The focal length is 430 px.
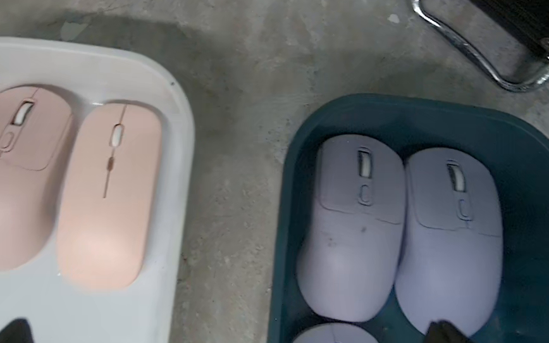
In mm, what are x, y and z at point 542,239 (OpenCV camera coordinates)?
(156, 34, 284)

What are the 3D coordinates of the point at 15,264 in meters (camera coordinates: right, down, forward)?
(-0.169, 0.056, 0.268)

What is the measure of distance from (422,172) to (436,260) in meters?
0.051

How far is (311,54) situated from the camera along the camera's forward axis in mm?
324

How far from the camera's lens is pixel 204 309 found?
288 mm

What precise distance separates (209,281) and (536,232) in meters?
0.202

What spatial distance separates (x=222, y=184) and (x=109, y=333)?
0.114m

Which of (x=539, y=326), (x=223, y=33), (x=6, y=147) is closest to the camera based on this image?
(x=6, y=147)

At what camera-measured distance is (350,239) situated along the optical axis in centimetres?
26.7

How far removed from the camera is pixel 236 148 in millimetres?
306

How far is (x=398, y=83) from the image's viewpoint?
331 millimetres

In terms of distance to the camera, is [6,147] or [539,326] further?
[539,326]

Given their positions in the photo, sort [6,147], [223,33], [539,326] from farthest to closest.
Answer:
[223,33], [539,326], [6,147]

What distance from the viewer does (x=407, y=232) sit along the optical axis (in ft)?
0.936

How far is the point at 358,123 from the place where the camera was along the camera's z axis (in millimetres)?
276

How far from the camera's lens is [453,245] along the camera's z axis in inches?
10.90

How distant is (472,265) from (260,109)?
6.24 inches

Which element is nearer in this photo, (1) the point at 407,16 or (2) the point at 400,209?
(2) the point at 400,209

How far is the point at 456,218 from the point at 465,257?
0.021m

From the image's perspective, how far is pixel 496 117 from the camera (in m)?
0.261

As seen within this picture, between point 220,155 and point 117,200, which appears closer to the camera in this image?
point 117,200

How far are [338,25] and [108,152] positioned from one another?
195 mm

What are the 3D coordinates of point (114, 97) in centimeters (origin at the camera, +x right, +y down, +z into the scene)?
(-11.1, -4.8, 28.1)
